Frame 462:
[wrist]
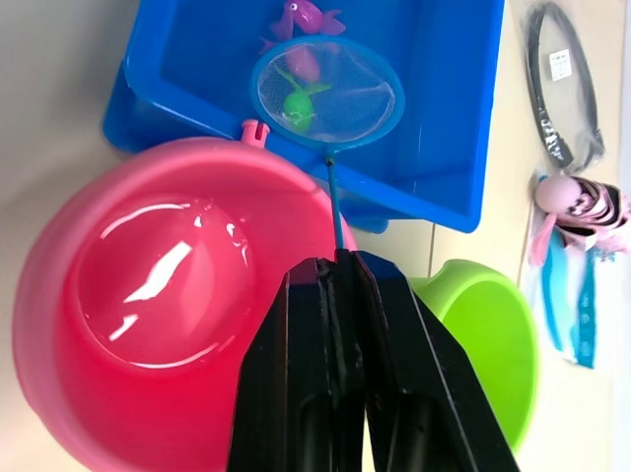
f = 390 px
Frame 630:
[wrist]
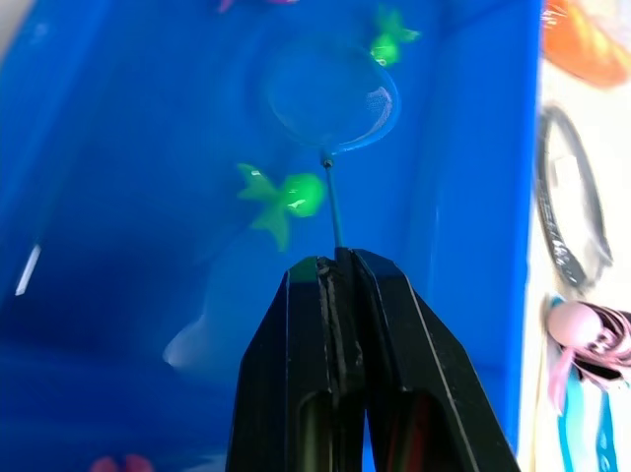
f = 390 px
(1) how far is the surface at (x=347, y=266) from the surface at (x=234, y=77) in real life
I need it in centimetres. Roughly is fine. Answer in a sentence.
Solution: The surface at (x=234, y=77) and the surface at (x=347, y=266) are 11cm apart.
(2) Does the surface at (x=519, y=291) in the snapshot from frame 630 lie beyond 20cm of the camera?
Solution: No
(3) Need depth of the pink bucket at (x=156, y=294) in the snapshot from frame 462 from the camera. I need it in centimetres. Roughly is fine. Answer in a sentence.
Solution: The pink bucket at (x=156, y=294) in the snapshot from frame 462 has a depth from the camera of 18cm.
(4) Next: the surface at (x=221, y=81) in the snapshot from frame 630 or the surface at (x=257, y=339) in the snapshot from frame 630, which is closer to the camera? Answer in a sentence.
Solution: Of the surface at (x=221, y=81) in the snapshot from frame 630 and the surface at (x=257, y=339) in the snapshot from frame 630, the lower depth value goes to the surface at (x=257, y=339) in the snapshot from frame 630.
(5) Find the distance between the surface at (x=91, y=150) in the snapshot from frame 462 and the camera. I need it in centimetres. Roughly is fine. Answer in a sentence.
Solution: The surface at (x=91, y=150) in the snapshot from frame 462 appears at a camera distance of 18cm.
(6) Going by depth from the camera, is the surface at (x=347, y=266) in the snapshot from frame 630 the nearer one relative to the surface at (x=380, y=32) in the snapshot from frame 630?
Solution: Yes
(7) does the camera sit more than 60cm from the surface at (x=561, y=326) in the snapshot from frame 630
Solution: No
